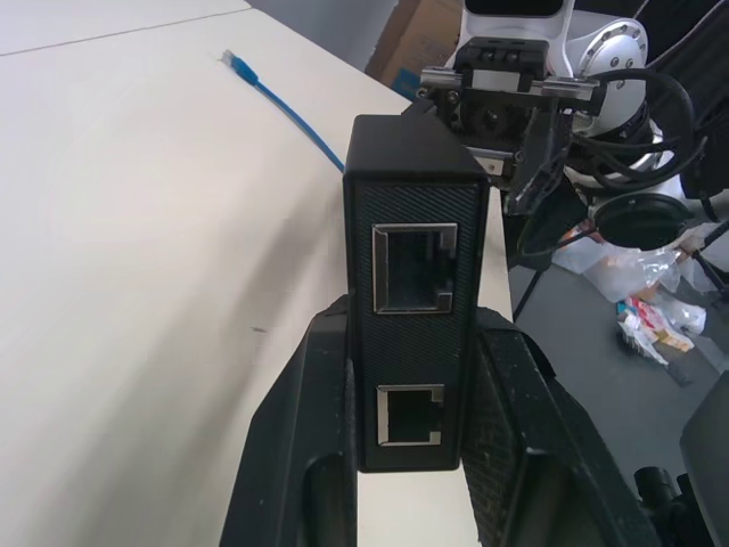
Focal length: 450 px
- the box near (414,217) depth value: 0.069m
- range to point (491,389): 0.068m
- camera proximity point (567,399) vs point (213,508): point (567,399)
- point (448,96) z-depth: 0.205m
- point (601,154) observed depth: 0.297m
